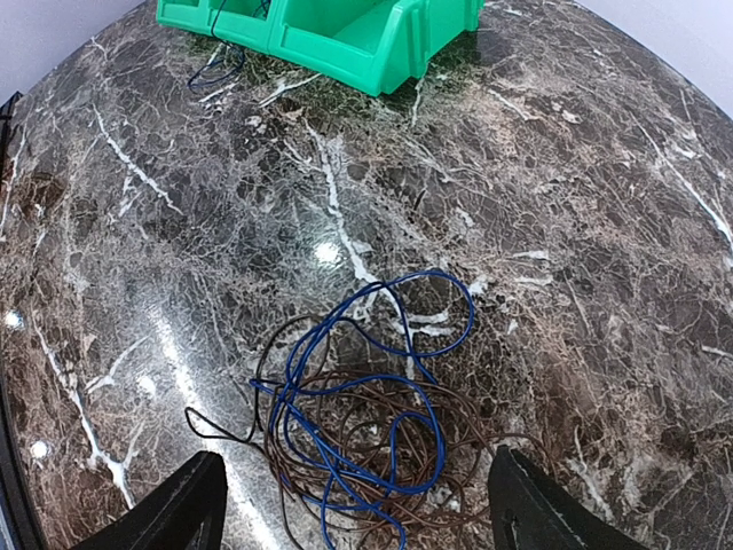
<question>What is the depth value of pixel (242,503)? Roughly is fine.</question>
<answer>I'd say 19 centimeters.</answer>
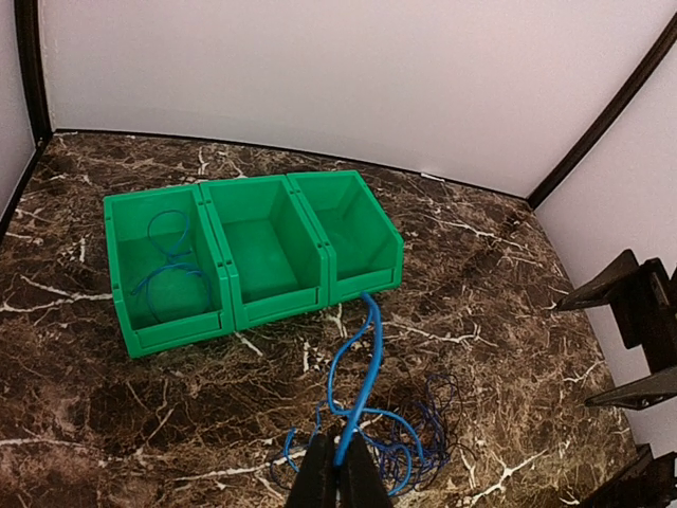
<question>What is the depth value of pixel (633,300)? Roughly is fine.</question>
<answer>I'd say 24 centimeters.</answer>
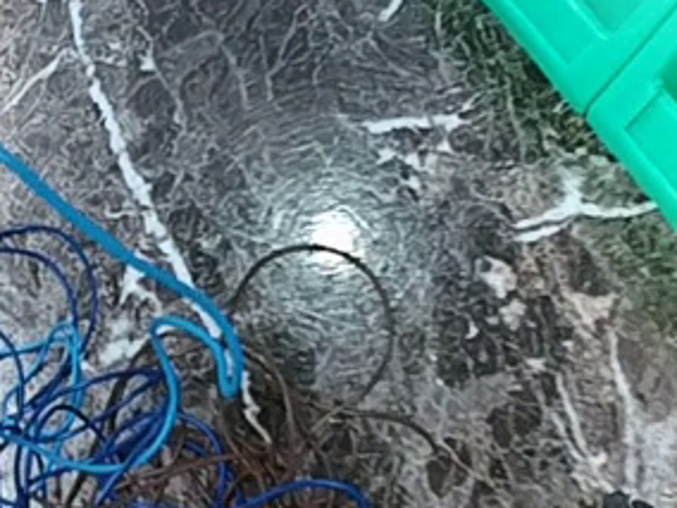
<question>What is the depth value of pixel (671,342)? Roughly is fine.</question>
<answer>I'd say 28 centimeters.</answer>
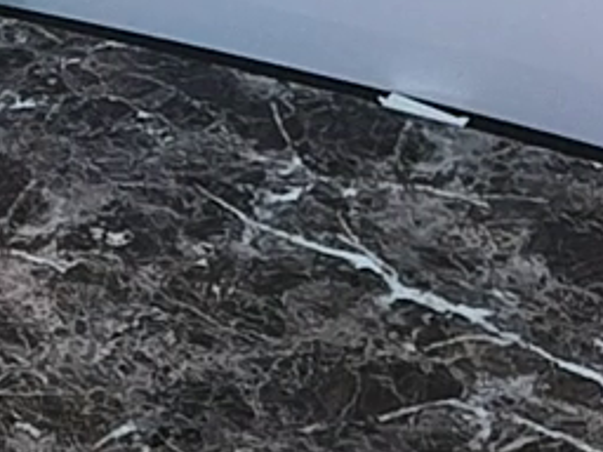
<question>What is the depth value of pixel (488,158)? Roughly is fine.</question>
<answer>I'd say 51 centimeters.</answer>
